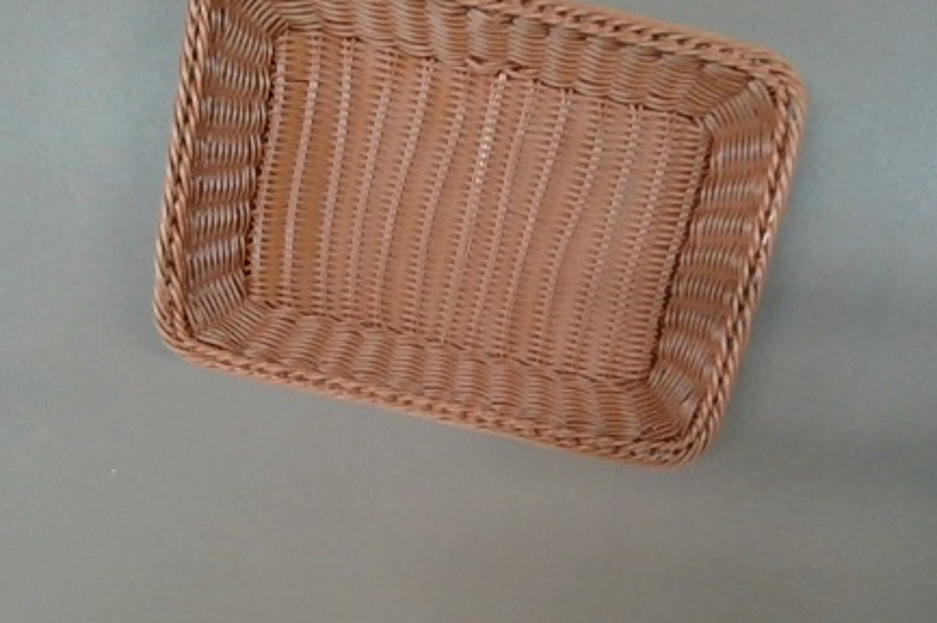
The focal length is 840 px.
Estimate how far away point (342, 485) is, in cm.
58.2
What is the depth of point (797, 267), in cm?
54.3
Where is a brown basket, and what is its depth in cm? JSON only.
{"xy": [483, 204], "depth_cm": 53.3}
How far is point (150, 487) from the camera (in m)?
0.585
